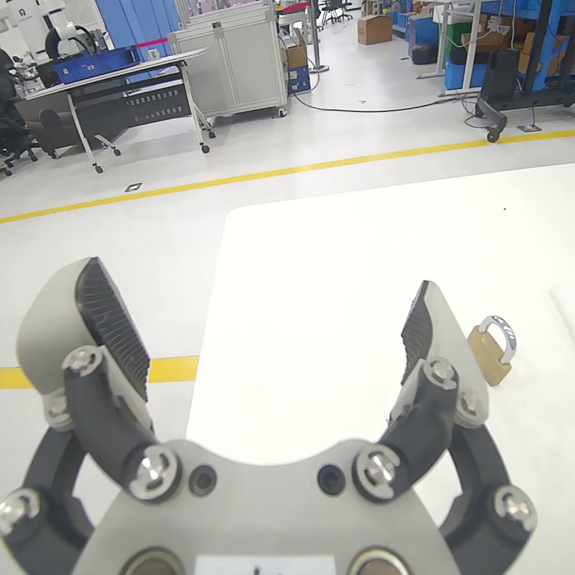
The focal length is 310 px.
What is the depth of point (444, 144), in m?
2.058
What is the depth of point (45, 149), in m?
3.291
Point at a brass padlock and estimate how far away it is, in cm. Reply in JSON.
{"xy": [494, 362], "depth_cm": 25.7}
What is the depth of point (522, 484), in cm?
21.1
